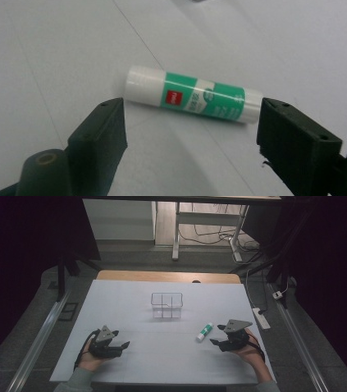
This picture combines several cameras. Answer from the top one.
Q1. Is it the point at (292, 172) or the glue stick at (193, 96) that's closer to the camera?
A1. The point at (292, 172)

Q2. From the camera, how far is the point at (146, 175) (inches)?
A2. 5.6in

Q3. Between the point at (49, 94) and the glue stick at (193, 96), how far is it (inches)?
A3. 4.1in

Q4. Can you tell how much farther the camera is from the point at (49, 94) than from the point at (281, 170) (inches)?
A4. 2.9in

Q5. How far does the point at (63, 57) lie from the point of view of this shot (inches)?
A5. 6.9in

